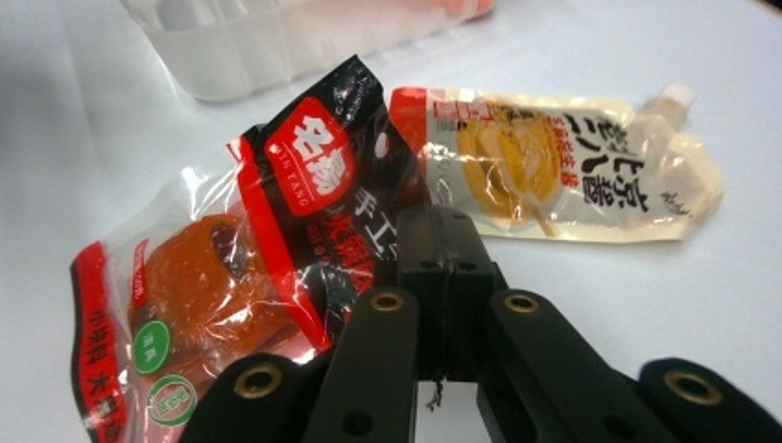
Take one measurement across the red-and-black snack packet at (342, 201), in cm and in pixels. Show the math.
Physical span: about 5.6 cm
Opposite edges: (258, 241), (416, 166)
Span in the image = sqrt((416 - 258)^2 + (241 - 166)^2) = 175 px
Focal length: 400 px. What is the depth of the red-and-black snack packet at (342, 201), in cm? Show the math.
Distance = focal length * physical span / span in the image = 400 * 5.6 / 175 = 12.8 cm
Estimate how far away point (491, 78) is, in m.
0.245
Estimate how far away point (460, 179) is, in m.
0.185
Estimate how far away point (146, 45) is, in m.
0.252
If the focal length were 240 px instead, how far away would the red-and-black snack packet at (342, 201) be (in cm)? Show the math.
Distance = focal length * physical span / span in the image = 240 * 5.6 / 175 = 7.7 cm
